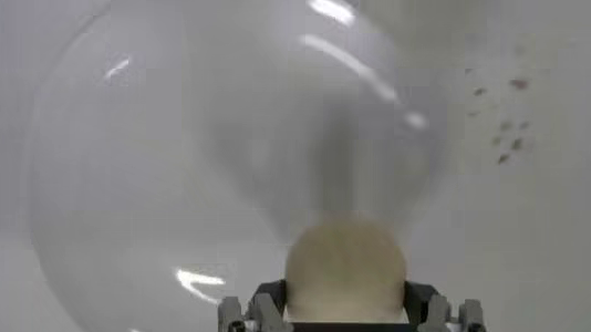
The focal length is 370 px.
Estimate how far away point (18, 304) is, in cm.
27.7
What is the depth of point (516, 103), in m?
0.33
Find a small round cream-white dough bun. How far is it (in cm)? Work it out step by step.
Location: (346, 266)
Edges: (286, 271), (405, 271)
Apparent size = 405 − 286 = 119 px
Actual size ≈ 7.4 cm
Depth = focal length × actual size / apparent size = 370 × 7.4 / 119 = 23.0 cm
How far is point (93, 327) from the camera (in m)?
0.28
